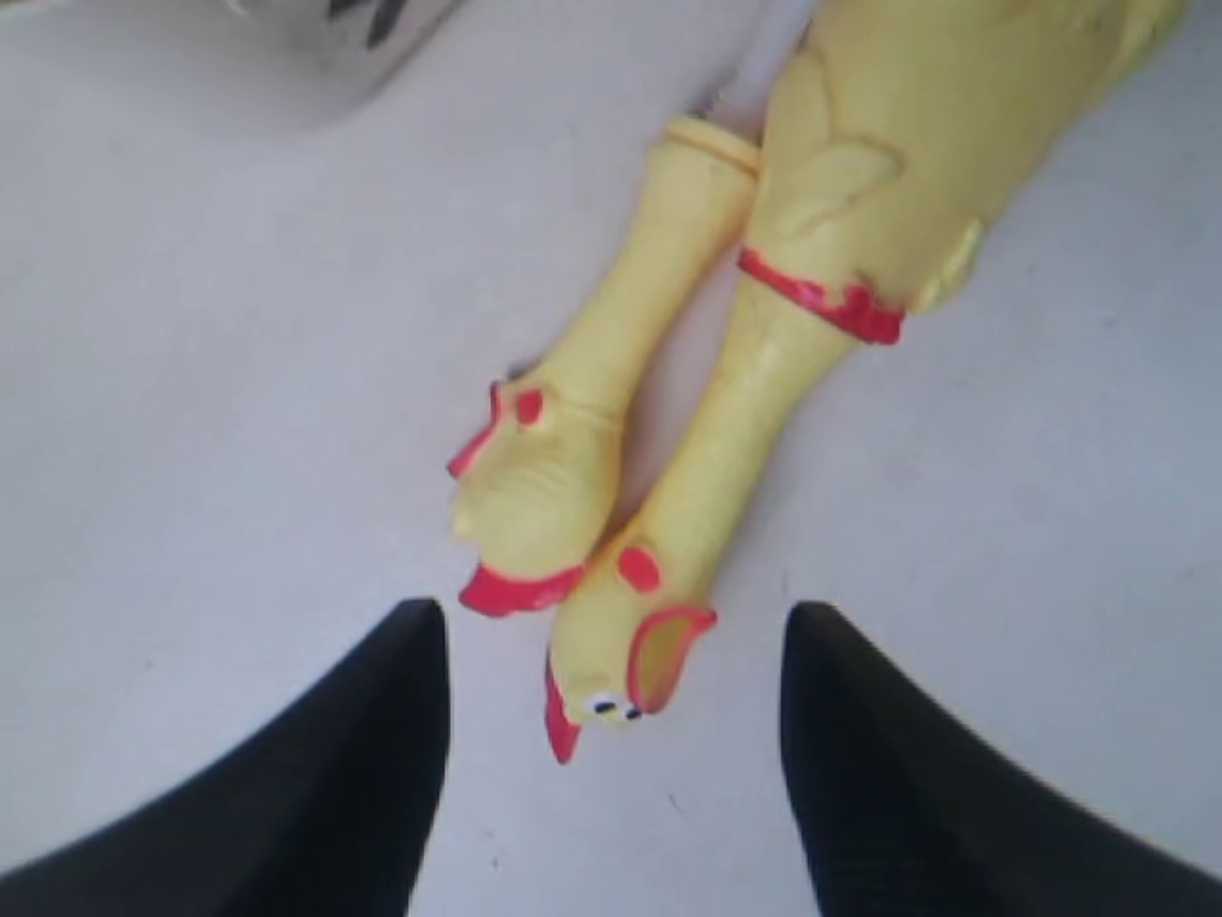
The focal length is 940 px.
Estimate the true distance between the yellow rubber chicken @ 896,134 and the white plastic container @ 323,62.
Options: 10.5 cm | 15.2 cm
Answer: 15.2 cm
